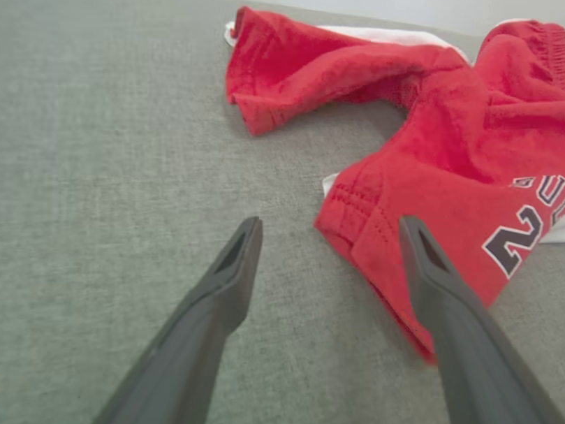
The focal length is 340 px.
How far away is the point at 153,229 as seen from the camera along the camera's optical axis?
13.6 centimetres

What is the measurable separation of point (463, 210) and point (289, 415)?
103 millimetres

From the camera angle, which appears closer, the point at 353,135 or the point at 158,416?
the point at 158,416

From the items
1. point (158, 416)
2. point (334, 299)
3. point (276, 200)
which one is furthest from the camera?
point (276, 200)

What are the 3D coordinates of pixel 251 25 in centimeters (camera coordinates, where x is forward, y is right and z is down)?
(18.7, -1.7, -10.2)

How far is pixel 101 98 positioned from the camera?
17.7 cm

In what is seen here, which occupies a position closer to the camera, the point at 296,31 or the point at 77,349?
the point at 77,349

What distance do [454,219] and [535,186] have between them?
52mm

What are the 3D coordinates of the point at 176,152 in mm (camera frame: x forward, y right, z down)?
(162, -48, -27)

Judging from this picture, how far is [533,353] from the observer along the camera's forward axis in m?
0.133

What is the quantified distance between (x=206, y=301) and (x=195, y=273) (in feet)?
0.174

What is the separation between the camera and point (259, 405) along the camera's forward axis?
0.352ft

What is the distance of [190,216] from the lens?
0.142 metres

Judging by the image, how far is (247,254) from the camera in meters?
0.093

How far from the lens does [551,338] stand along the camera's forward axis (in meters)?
0.139

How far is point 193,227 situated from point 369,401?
9.3 centimetres

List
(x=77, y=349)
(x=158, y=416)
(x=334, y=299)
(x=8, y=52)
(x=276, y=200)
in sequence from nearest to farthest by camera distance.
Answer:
1. (x=158, y=416)
2. (x=77, y=349)
3. (x=334, y=299)
4. (x=276, y=200)
5. (x=8, y=52)

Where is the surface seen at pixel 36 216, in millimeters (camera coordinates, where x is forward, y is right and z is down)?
(130, -88, 2)

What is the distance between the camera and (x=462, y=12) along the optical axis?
1.965ft

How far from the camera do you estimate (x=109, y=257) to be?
0.413ft

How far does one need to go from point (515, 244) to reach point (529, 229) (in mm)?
11

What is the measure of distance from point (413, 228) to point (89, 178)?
12.7cm

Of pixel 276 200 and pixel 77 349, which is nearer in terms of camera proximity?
pixel 77 349
